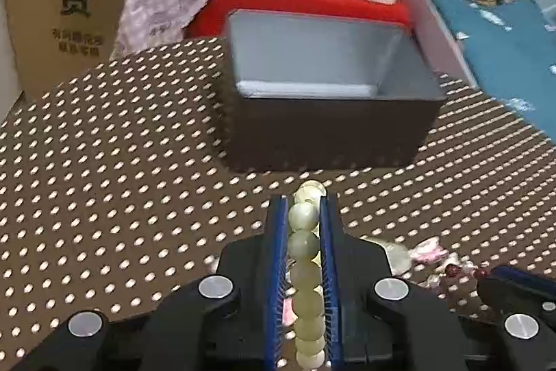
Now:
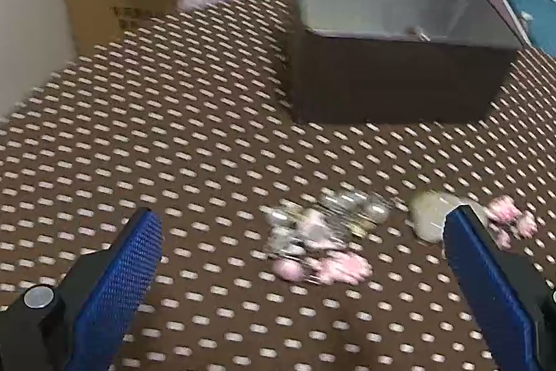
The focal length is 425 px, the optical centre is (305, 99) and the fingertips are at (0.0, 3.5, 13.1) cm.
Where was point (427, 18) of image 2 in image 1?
[357, 70]
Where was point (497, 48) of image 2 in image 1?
[424, 100]
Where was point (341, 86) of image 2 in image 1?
[273, 137]
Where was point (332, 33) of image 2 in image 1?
[262, 94]
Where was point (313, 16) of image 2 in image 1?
[244, 78]
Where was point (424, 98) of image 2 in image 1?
[353, 147]
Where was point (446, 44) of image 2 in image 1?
[373, 99]
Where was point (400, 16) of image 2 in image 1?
[330, 69]
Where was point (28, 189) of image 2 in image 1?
out of view
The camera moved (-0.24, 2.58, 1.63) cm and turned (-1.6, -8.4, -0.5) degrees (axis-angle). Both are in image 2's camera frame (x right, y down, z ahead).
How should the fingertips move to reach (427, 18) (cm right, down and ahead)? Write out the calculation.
Match in image 1: (357, 70)
Lens distortion: too large to triangulate
Estimated depth ~ 33.2 cm
Right of the camera ~ 9.9 cm
Down from the camera ~ -6.6 cm
From the fingertips = (right, down, depth) - fingertips = (9.9, -6.6, 33.2) - (0.0, 3.5, 13.1) = (9.9, -10.1, 20.1) cm
Would closing now pinch that exact spot? no
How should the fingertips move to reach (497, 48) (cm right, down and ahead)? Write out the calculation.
Match in image 1: (424, 100)
Lens distortion: too large to triangulate
Estimated depth ~ 24.0 cm
Right of the camera ~ 11.7 cm
Down from the camera ~ -3.1 cm
From the fingertips = (right, down, depth) - fingertips = (11.7, -3.1, 24.0) - (0.0, 3.5, 13.1) = (11.7, -6.6, 10.9) cm
Would closing now pinch that exact spot? no
